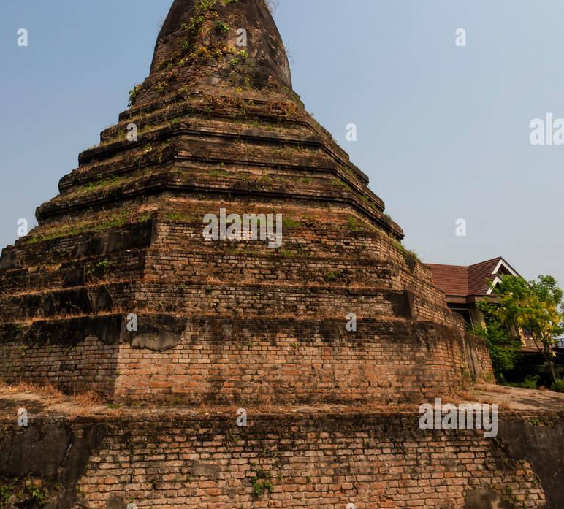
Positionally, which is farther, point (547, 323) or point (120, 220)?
point (547, 323)

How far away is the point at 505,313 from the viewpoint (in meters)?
25.1

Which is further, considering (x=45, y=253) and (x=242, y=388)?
(x=45, y=253)

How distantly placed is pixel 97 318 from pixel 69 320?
2.00 ft

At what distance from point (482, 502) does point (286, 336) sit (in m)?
3.62

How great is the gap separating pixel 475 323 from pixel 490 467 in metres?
20.2

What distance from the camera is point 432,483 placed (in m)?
7.35

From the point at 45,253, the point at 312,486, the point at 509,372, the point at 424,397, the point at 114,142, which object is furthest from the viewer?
the point at 509,372

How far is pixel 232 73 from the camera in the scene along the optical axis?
523 inches

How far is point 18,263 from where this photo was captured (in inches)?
407

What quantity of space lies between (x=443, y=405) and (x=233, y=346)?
3.38m

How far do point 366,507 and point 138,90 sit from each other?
11512 mm

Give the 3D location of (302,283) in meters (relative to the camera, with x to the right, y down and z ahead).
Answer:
(0.34, 0.52, 9.13)

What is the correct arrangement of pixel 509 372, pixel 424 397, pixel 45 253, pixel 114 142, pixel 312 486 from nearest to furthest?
pixel 312 486 < pixel 424 397 < pixel 45 253 < pixel 114 142 < pixel 509 372

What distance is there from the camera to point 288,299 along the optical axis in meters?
8.75

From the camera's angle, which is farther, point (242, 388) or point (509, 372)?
point (509, 372)

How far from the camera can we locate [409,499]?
7186 mm

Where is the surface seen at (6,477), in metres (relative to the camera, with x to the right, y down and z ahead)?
(-3.55, 2.88, 6.30)

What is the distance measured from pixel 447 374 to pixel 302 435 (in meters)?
3.21

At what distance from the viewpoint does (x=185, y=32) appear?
14193mm

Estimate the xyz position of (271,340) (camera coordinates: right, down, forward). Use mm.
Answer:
(-185, 1370, 8139)

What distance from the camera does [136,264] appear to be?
344 inches

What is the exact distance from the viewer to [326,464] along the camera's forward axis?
707 cm
